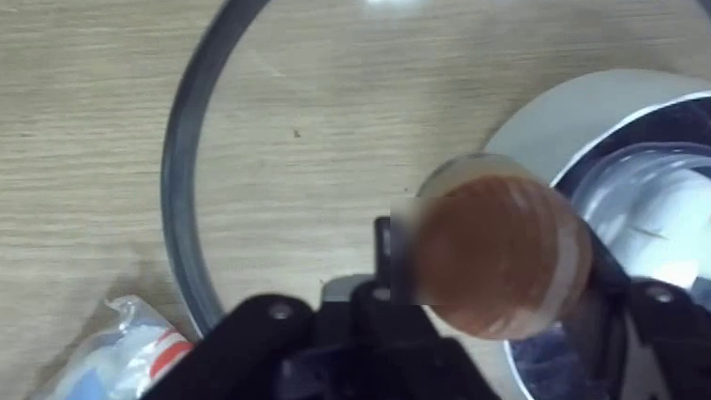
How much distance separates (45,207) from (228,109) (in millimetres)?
96

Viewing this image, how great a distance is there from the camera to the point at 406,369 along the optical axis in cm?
9.7

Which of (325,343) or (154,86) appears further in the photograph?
(154,86)

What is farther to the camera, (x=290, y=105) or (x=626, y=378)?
(x=290, y=105)

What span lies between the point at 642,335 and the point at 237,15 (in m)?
0.133

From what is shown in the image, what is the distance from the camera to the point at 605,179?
288mm

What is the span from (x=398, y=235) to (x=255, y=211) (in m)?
0.191

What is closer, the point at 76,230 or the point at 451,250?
the point at 451,250

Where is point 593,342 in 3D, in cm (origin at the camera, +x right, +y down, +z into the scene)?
(4.9, 2.9, 14.3)

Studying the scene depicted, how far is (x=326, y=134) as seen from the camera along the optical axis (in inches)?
12.92

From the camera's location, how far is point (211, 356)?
0.350 ft

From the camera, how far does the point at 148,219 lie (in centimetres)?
32.9

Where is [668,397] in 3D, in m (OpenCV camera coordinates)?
(0.043, 0.027, 0.095)

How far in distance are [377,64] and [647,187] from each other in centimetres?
13.1

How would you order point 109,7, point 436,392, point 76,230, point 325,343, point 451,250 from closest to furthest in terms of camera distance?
point 436,392, point 325,343, point 451,250, point 109,7, point 76,230

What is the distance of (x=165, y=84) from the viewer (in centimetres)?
31.2

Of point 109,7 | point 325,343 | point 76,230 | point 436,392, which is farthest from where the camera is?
point 76,230

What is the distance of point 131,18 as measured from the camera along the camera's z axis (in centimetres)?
30.2

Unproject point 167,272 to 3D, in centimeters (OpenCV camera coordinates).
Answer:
(-9.2, 3.5, 33.9)

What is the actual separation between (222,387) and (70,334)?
0.274m

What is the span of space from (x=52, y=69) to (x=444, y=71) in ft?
0.580

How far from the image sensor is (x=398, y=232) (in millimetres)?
154

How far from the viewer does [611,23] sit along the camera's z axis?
32.1 centimetres
